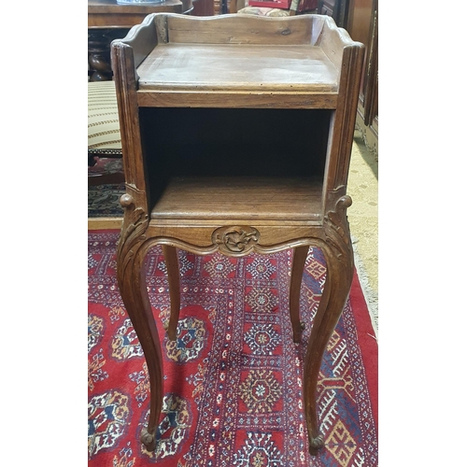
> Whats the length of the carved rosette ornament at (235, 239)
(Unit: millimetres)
It measures roughly 81 millimetres.
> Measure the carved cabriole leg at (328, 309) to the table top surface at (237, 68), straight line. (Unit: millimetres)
My estimate is 461 millimetres.
